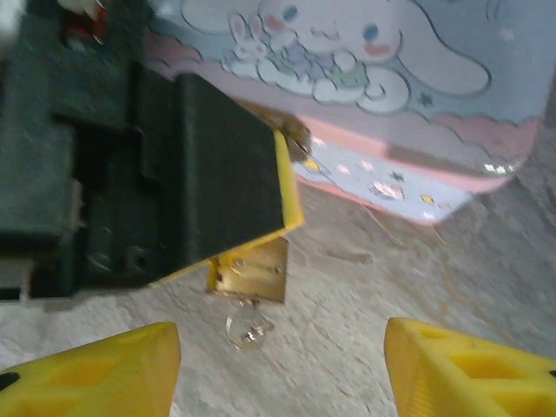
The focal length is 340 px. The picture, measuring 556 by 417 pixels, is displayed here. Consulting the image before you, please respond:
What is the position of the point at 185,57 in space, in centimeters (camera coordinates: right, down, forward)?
(-3.9, -6.3, 14.1)

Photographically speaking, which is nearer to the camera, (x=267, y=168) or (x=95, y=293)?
(x=95, y=293)

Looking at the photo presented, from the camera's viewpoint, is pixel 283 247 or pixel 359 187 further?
pixel 359 187

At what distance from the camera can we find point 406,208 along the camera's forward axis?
17.2cm

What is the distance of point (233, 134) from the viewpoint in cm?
10.4

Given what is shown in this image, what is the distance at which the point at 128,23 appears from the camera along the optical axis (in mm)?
73

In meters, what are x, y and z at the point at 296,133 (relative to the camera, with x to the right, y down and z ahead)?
(0.007, -0.031, 0.138)

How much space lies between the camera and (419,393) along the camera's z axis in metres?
0.07

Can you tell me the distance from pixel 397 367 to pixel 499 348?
0.080ft

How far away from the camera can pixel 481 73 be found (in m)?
0.12

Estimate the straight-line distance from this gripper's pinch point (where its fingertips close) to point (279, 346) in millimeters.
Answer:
86

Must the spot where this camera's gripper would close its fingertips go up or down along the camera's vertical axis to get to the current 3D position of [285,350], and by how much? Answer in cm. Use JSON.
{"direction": "down", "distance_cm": 3.6}

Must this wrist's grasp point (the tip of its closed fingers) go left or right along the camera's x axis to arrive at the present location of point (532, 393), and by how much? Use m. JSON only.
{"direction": "right", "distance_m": 0.043}

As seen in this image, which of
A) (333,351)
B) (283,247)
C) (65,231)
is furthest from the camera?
(333,351)

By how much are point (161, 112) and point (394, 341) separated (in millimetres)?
89

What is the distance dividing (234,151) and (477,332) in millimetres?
148

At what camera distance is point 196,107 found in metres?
0.10

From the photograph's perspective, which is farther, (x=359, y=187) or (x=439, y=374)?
(x=359, y=187)

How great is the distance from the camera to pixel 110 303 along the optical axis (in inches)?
7.39

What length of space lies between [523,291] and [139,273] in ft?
0.59

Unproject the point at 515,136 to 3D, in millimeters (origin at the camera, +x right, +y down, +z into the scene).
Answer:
(80, -24, 114)

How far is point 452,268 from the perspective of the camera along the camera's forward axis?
6.86 inches

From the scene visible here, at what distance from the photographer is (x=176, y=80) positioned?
10.0 cm

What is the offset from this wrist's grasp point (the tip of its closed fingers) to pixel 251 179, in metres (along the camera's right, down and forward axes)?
(-0.009, -0.044, 0.010)

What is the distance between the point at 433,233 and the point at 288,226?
10.8cm

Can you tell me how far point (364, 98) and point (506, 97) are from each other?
0.160 ft

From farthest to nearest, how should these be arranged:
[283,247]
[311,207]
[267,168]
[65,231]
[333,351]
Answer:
[311,207]
[333,351]
[283,247]
[267,168]
[65,231]
